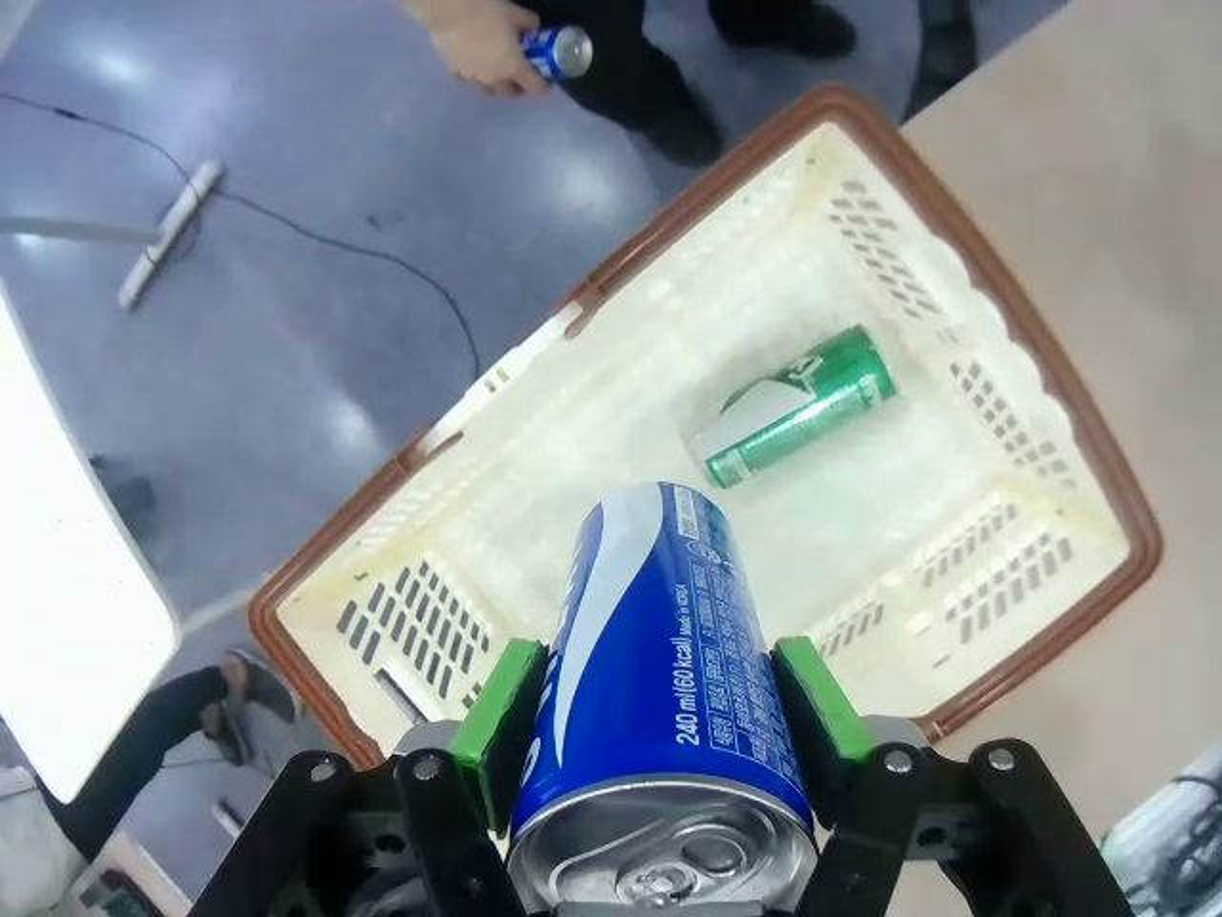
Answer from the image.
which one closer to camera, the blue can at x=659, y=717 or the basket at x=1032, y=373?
The blue can is closest.

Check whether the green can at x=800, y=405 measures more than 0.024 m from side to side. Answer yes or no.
Yes.

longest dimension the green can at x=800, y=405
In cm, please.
I'd say 12.9 cm.

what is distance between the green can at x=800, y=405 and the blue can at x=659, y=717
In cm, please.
Somewhere around 33.0 cm.

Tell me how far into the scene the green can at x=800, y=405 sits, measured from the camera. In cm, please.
Around 40.4 cm.

